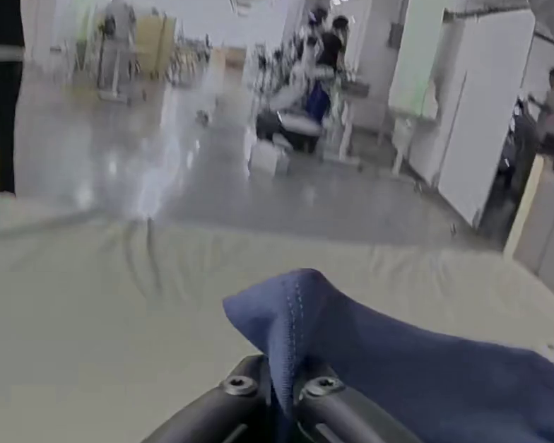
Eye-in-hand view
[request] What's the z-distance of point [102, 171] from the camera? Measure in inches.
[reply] 108.1 in
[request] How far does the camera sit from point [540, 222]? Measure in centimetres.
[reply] 118.7 cm
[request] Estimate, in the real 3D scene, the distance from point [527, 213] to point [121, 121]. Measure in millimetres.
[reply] 4031 mm
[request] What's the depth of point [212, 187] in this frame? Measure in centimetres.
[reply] 288.2 cm
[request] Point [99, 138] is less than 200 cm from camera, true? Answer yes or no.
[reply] no
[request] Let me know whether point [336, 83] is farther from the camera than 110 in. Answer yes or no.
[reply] yes
